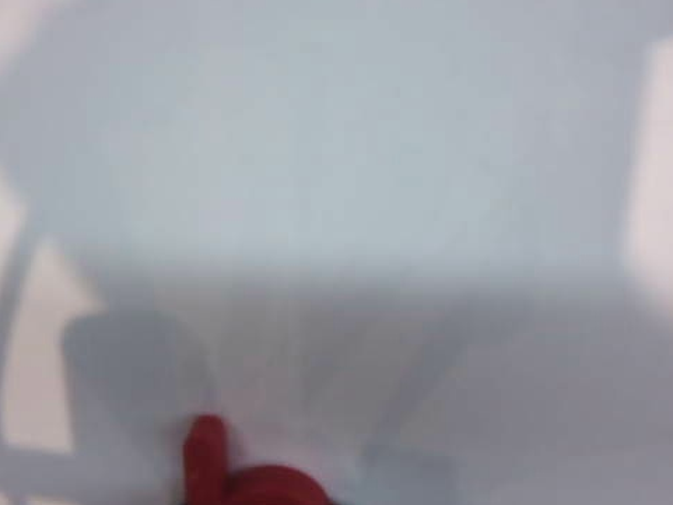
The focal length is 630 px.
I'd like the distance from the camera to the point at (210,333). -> The camera is separated from the point at (210,333) by 0.091 meters.
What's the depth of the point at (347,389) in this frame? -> The point at (347,389) appears at a camera distance of 0.090 meters.
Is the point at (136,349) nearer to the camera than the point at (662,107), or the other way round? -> The nearer to the camera, of the point at (662,107) and the point at (136,349), is the point at (662,107).
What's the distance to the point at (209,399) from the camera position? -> From the lens, the point at (209,399) is about 0.095 meters away.
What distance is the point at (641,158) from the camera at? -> In camera coordinates, the point at (641,158) has a depth of 0.075 meters.
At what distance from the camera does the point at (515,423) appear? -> The distance between the lens and the point at (515,423) is 0.088 meters.
